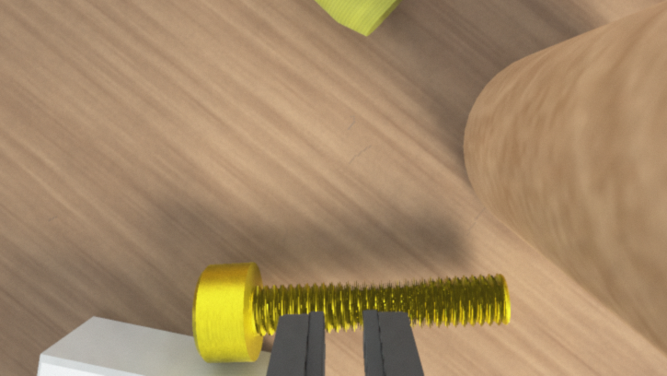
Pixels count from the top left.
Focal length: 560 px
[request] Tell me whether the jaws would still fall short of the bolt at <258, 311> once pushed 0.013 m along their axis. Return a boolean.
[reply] true
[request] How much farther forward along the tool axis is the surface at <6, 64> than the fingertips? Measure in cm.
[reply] about 5.6 cm
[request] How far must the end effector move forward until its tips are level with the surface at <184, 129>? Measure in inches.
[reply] about 1.9 in
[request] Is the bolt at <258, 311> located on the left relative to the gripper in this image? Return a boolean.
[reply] true
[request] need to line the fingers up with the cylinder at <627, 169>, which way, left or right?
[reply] right
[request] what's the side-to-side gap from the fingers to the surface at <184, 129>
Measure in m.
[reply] left 0.033 m
